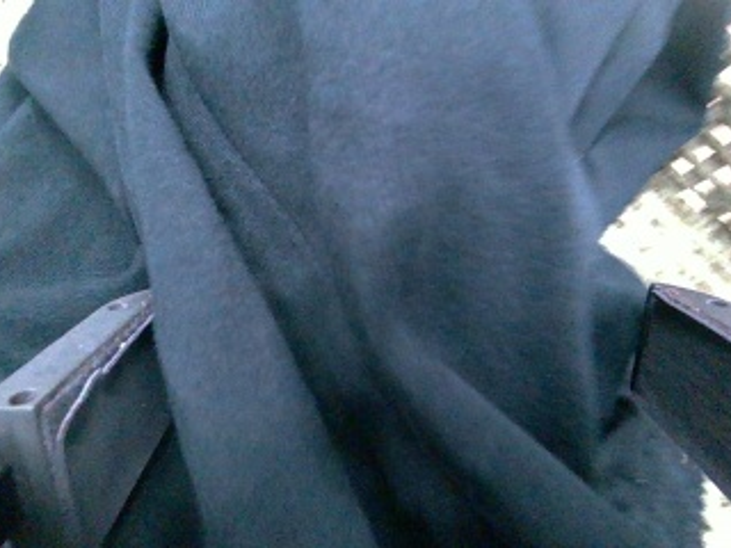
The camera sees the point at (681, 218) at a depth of 16.9cm.
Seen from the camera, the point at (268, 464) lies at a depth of 6.8cm.
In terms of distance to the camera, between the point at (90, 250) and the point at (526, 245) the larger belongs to the point at (90, 250).
